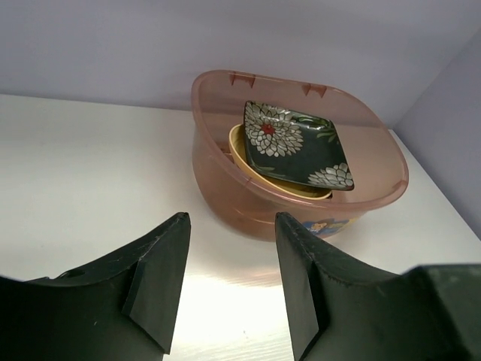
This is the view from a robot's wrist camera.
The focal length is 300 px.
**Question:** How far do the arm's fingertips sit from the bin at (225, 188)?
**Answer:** Measured from the fingertips, the bin at (225, 188) is 31.7 centimeters away.

